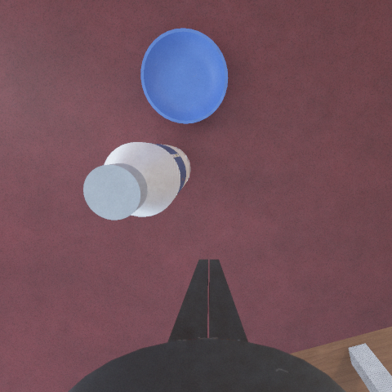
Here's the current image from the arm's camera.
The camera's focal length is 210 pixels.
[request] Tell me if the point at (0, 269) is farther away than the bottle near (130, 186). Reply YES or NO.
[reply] YES
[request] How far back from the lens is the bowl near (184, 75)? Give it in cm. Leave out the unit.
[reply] 23.5
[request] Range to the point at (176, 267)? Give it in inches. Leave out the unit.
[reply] 11.4
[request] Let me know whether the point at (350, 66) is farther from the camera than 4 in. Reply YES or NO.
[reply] YES
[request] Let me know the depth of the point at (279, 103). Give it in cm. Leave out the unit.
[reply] 23.7
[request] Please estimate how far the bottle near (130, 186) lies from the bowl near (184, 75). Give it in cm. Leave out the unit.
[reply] 17.7
